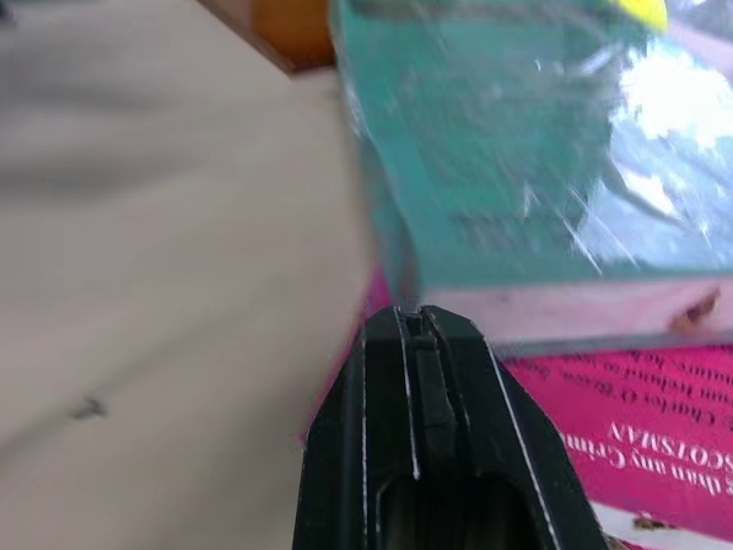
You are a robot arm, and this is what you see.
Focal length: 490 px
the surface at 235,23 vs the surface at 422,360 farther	the surface at 235,23
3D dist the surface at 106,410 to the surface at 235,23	24.3 cm
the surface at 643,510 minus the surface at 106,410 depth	-2.2 cm
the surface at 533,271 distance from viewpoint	10.9 cm
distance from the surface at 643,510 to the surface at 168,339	11.7 cm
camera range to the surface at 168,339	13.1 cm
